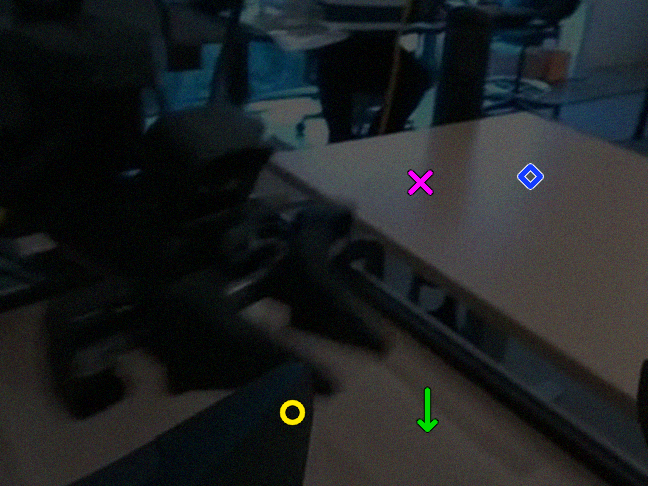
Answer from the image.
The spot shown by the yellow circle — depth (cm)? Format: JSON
{"value_cm": 9.3}
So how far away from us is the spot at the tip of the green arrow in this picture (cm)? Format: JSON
{"value_cm": 53.7}
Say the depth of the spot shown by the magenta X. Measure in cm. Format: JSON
{"value_cm": 107.9}
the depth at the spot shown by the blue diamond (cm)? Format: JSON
{"value_cm": 111.8}
